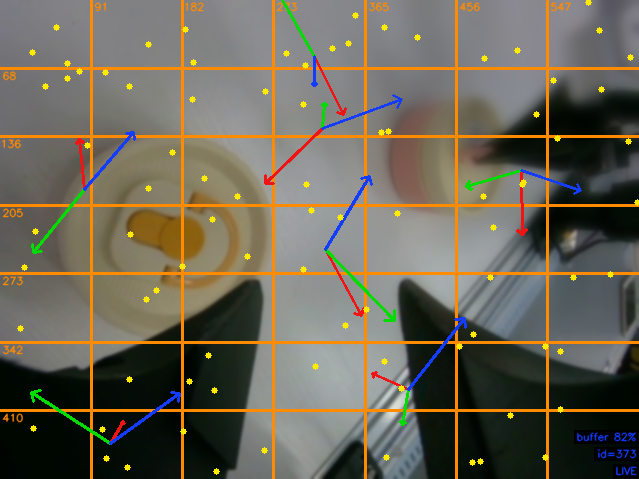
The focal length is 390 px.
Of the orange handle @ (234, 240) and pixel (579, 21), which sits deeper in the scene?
pixel (579, 21)
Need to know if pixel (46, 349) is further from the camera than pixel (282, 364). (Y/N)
N
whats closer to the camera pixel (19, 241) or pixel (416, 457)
pixel (19, 241)
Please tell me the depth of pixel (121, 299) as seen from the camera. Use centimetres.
20.6
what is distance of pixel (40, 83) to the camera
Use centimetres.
22.1
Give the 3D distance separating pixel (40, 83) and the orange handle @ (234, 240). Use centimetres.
14.1
